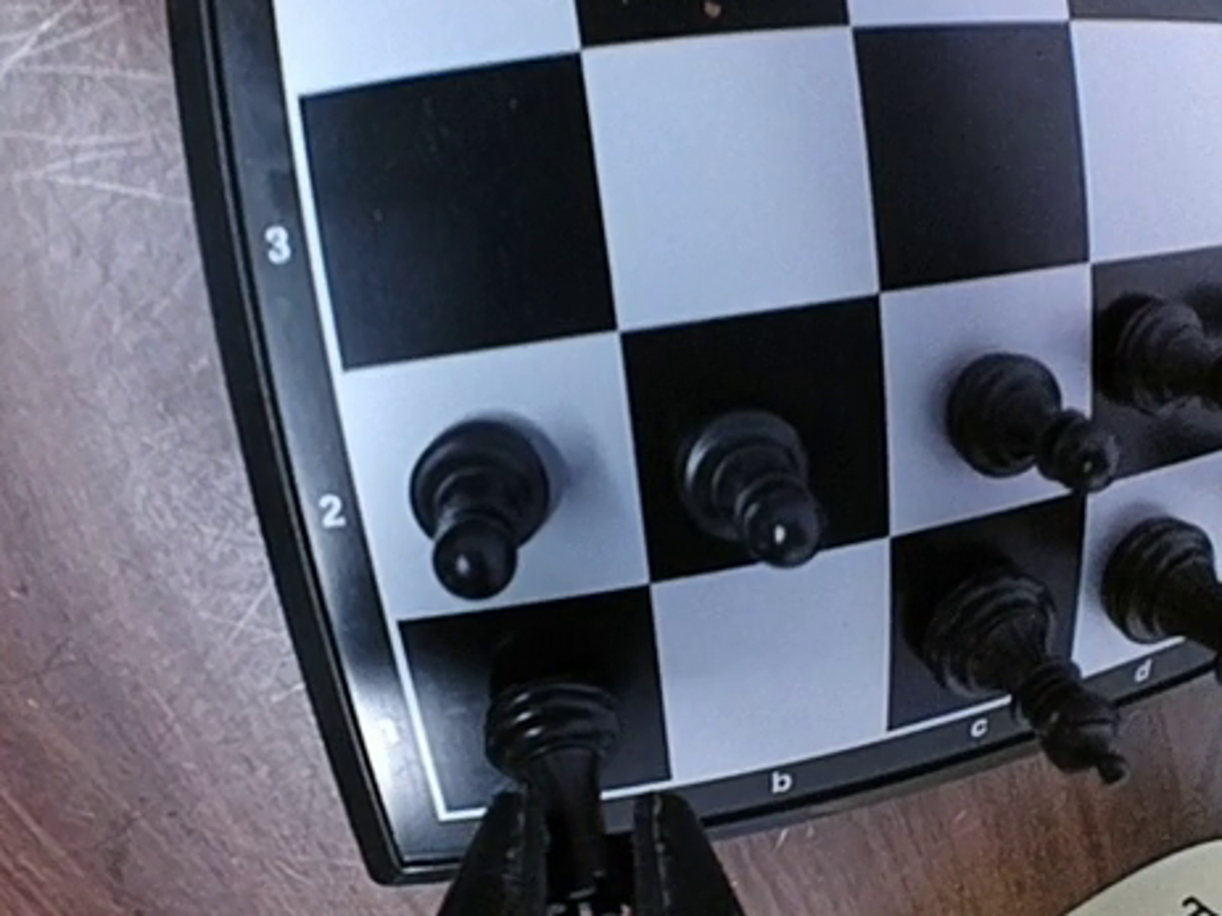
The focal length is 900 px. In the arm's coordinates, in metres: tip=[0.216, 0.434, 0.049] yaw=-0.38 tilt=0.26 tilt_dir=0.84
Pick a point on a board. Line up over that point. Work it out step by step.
Board: pixel (645, 83)
Spot straight below the gripper: (587, 839)
Gap right in the picture ≈ 0.009 m
Gap up in the picture ≈ 0.083 m
Picture right, in the arm's axes = (cos(yaw), sin(yaw)) = (cos(-0.38), sin(-0.38)) = (0.929, -0.371)
Picture up, in the arm's axes = (-sin(yaw), cos(yaw)) = (0.371, 0.929)
Move = gap right × picture right + gap up × picture up = 0.009 × (0.929, -0.371) + 0.083 × (0.371, 0.929) = (0.039, 0.074) m
New position = tip + move = (0.216, 0.434) + (0.039, 0.074) = (0.255, 0.508) m
Distance to move = √(0.039² + 0.074²) = 0.084 m
Lined up before moving (within 0.02 m)? 0.084 ≥ 0.02, so no
